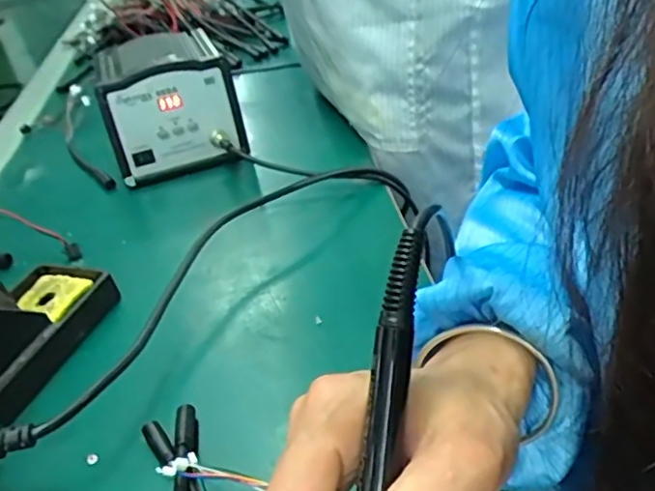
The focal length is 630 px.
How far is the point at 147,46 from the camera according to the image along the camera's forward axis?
734 mm

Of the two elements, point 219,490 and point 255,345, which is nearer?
point 219,490

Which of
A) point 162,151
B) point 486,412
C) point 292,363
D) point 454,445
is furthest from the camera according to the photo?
point 162,151

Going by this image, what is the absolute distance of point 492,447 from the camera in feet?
0.646

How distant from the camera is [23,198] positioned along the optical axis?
66.7 cm

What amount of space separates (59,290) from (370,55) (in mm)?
333

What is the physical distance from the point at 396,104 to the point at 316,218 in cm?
13.8

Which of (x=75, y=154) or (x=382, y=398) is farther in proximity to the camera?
(x=75, y=154)

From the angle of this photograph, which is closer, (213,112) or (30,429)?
(30,429)

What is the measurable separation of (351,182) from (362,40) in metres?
0.131

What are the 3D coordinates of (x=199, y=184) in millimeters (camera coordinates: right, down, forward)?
(-134, -64, 656)

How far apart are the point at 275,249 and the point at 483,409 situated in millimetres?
307

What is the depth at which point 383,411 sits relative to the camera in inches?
7.93

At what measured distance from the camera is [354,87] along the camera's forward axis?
598 millimetres

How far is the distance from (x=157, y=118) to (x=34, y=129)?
0.871 feet

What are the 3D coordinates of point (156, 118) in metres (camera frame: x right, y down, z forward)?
(-0.170, -0.126, 0.622)

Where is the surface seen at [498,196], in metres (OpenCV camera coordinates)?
(0.108, -0.031, 0.395)

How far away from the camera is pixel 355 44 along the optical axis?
0.578 metres

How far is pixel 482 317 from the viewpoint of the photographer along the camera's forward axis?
10.94 inches

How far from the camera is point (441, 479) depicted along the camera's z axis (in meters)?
0.188

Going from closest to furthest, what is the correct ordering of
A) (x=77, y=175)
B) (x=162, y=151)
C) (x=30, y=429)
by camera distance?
(x=30, y=429), (x=162, y=151), (x=77, y=175)

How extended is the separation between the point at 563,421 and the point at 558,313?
51mm

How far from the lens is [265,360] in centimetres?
41.1
